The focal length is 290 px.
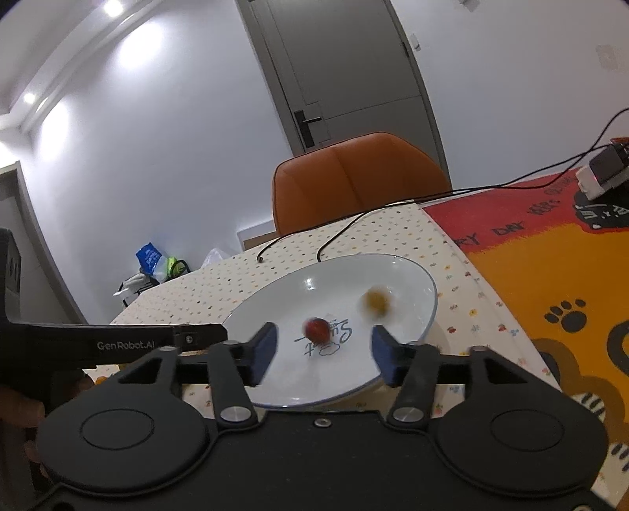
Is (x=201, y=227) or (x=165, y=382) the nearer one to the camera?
(x=165, y=382)

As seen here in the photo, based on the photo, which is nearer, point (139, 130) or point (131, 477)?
point (131, 477)

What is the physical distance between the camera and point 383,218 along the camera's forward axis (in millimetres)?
530

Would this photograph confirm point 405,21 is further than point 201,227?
No

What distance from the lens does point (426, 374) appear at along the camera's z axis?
2.94 inches

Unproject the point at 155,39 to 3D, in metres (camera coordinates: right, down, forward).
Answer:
(-1.158, -1.529, 1.336)

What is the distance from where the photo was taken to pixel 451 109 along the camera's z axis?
4.097 ft

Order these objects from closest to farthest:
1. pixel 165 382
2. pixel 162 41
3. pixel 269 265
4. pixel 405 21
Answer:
1. pixel 165 382
2. pixel 269 265
3. pixel 405 21
4. pixel 162 41

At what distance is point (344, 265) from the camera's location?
0.328 m

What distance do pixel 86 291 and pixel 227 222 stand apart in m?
1.749

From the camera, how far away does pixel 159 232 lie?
6.168 feet

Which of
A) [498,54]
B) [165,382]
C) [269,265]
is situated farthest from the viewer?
[498,54]

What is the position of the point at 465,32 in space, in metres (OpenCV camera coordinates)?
(0.544, -0.875, 0.768)

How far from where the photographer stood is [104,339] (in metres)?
0.110

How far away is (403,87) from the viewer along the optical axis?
4.819ft

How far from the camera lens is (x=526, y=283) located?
0.236 m

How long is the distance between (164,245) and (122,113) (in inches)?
41.30

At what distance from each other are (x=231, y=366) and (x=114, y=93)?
2.400 meters

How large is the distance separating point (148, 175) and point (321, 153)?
157.2 centimetres

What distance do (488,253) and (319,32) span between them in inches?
67.66

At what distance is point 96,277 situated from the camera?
2.058 meters

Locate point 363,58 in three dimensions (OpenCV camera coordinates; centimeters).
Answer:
(23.3, -118.1, 141.5)

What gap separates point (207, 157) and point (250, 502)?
6.316 feet
